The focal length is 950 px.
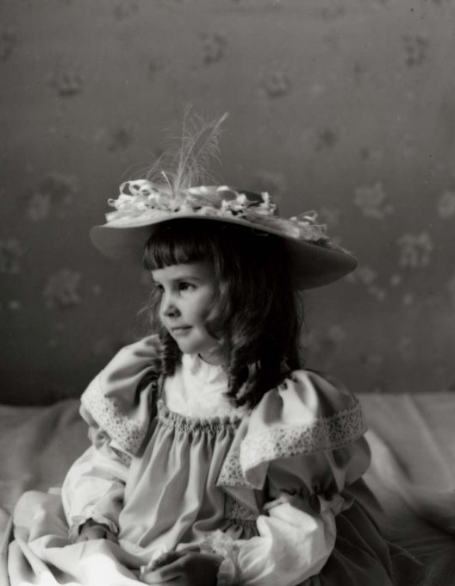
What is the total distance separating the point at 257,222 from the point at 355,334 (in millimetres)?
799

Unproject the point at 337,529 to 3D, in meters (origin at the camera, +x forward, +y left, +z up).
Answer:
(1.45, -0.17, -0.36)

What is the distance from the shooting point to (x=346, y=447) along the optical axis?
1.38m

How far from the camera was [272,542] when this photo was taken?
1298mm

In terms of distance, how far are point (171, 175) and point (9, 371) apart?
48 cm

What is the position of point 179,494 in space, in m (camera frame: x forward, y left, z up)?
(1.40, 0.07, -0.30)

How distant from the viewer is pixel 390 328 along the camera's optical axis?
2104 millimetres

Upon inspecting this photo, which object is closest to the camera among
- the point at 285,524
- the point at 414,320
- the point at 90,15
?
the point at 285,524

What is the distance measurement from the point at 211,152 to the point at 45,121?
12.8 inches

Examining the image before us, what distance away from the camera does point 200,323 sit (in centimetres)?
141

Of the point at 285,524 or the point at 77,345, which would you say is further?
the point at 77,345

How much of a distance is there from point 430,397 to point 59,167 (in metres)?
0.96

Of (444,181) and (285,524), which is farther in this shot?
(444,181)

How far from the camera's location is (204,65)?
1.75 metres

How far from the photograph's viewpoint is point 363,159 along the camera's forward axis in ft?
6.46

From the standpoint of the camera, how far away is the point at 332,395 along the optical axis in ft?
4.50

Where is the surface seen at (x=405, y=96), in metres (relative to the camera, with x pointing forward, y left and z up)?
(1.86, -0.35, 0.38)

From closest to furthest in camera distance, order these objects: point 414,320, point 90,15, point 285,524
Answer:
point 285,524 < point 90,15 < point 414,320

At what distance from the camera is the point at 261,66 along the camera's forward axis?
1.82 m

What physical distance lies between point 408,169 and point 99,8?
0.67 meters

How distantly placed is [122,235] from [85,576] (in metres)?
0.52

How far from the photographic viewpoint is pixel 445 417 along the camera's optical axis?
79.4 inches

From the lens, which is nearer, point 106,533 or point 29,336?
point 106,533
